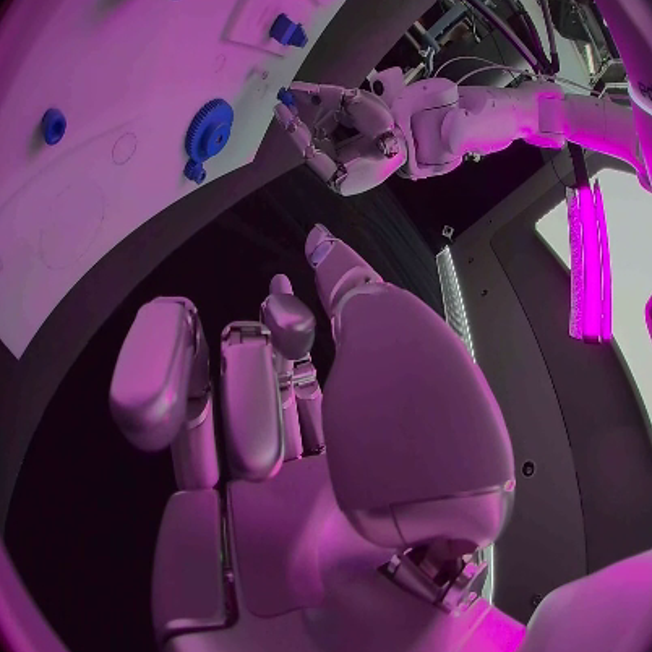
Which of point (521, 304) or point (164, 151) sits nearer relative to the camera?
point (164, 151)

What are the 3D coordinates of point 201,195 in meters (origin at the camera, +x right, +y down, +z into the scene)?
(-0.202, -0.168, 0.298)

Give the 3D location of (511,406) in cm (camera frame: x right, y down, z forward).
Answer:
(128.7, 45.5, 114.3)

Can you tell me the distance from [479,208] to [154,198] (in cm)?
328.3

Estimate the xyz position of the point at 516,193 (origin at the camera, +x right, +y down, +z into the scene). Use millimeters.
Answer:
(2322, -1311, 1853)

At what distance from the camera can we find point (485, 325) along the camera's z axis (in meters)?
1.654

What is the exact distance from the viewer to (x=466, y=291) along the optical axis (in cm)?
206.7

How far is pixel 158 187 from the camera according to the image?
0.582 ft

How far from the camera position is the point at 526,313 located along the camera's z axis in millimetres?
1303

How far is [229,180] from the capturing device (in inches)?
13.82

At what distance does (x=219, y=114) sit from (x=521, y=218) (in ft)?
9.248

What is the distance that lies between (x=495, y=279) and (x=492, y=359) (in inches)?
29.42

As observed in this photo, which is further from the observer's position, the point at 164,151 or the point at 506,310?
the point at 506,310

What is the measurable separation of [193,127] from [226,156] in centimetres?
11.8

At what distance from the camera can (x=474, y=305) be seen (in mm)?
1880

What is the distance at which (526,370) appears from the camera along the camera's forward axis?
1139 millimetres

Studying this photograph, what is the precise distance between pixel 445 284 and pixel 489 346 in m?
1.078

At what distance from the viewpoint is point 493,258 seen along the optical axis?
1.876 meters

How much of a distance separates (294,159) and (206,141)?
49.7 centimetres

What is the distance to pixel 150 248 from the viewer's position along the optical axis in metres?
0.242

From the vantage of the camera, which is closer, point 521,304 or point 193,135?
point 193,135
